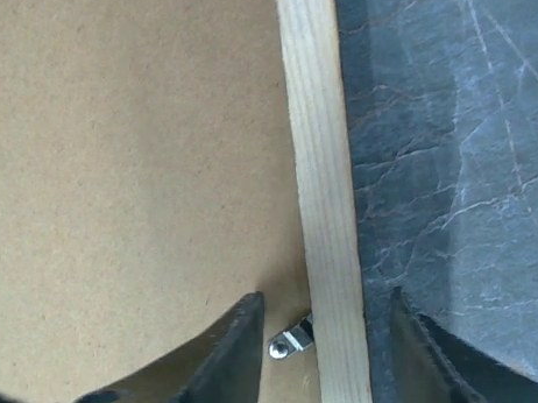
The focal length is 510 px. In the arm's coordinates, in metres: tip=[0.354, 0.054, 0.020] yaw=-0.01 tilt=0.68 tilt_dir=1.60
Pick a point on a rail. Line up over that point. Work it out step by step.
Rail: pixel (320, 350)
Going straight down, the gripper lands at: (326, 302)
Offset right in the picture ≈ -0.001 m
Offset up in the picture ≈ -0.015 m
Picture right, in the arm's axes = (cos(yaw), sin(yaw)) = (cos(-0.01), sin(-0.01)) = (1.000, -0.010)
Picture up, in the arm's axes = (-sin(yaw), cos(yaw)) = (0.010, 1.000)
Move = offset right · picture right + offset up · picture up = -0.001 · (1.000, -0.010) + (-0.015) · (0.010, 1.000) = (-0.001, -0.015) m
New position = tip + move = (0.354, 0.054) + (-0.001, -0.015) = (0.353, 0.039) m
Distance to move = √((-0.001)² + (-0.015)²) = 0.015 m
Lined up before the move (within 0.02 m)? 0.015 < 0.02, so yes
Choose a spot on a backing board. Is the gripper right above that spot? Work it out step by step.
Backing board: pixel (73, 175)
Going straight down, the gripper lands at: (326, 302)
Offset right in the picture ≈ -0.076 m
Offset up in the picture ≈ 0.037 m
Picture right, in the arm's axes = (cos(yaw), sin(yaw)) = (cos(-0.01), sin(-0.01)) = (1.000, -0.010)
Picture up, in the arm's axes = (-sin(yaw), cos(yaw)) = (0.010, 1.000)
Move = offset right · picture right + offset up · picture up = -0.076 · (1.000, -0.010) + 0.037 · (0.010, 1.000) = (-0.076, 0.038) m
New position = tip + move = (0.354, 0.054) + (-0.076, 0.038) = (0.278, 0.092) m
Distance to move = √((-0.076)² + 0.038²) = 0.085 m
Lined up (within 0.02 m)? 0.085 ≥ 0.02, so no
